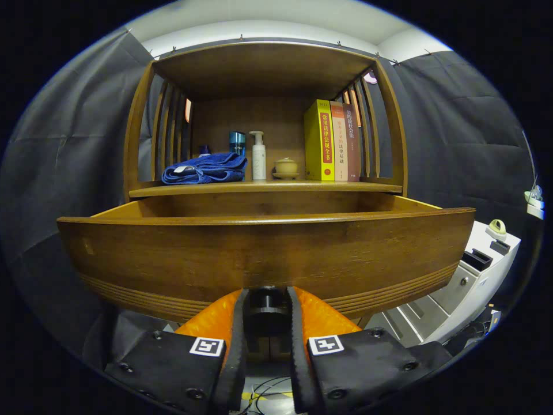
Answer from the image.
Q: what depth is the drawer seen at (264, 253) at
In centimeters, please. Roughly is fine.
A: 13 cm
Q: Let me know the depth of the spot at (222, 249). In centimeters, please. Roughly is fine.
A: 13 cm
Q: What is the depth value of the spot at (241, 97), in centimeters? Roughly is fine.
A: 57 cm
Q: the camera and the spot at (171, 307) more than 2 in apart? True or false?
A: true
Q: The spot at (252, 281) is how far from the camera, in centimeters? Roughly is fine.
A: 14 cm
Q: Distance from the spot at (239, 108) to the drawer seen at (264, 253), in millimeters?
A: 640 mm
